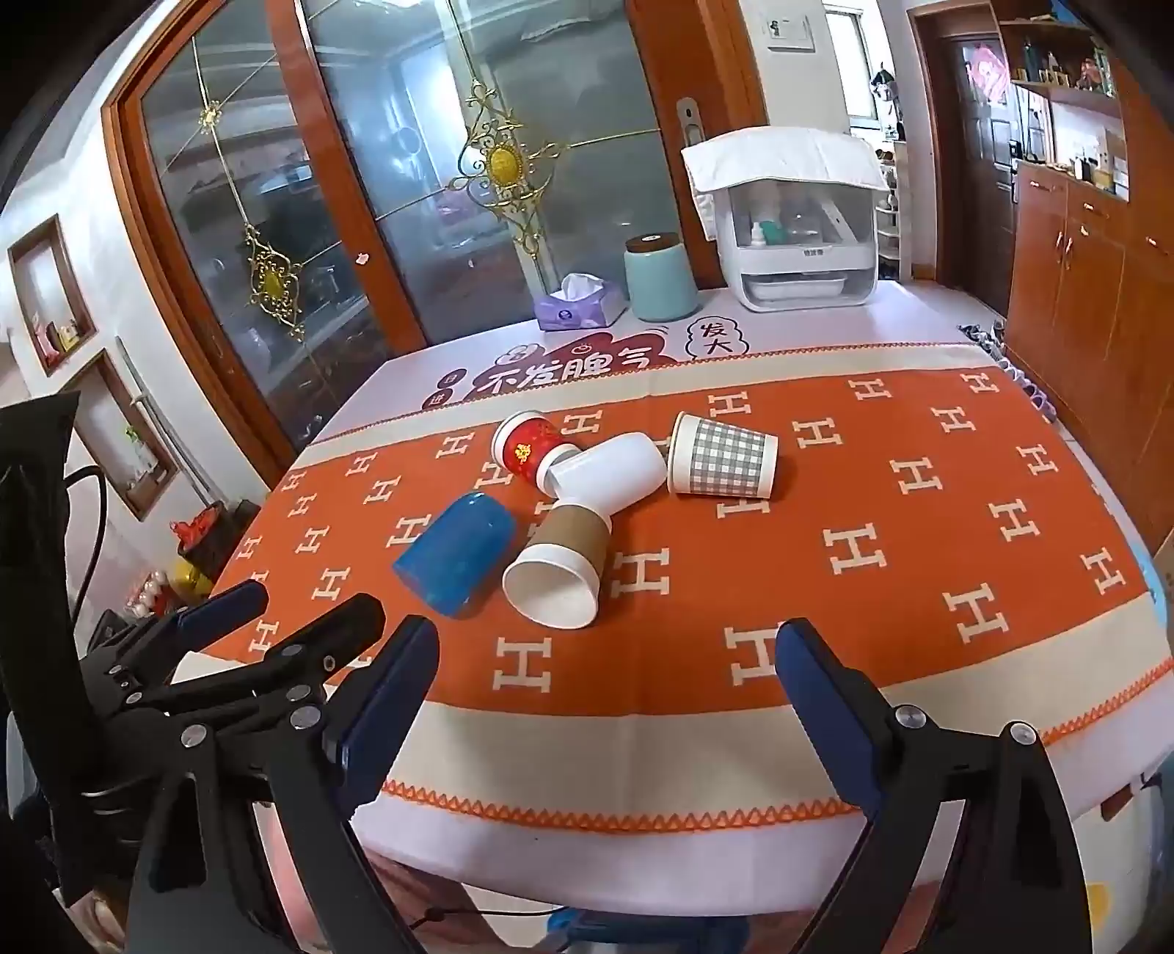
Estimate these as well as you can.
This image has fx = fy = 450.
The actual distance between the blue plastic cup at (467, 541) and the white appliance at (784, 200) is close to 653 millimetres.
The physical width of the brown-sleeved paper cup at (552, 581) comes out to 60 millimetres.
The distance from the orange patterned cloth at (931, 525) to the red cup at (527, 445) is 378 millimetres.
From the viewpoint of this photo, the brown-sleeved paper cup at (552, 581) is 339 millimetres away.
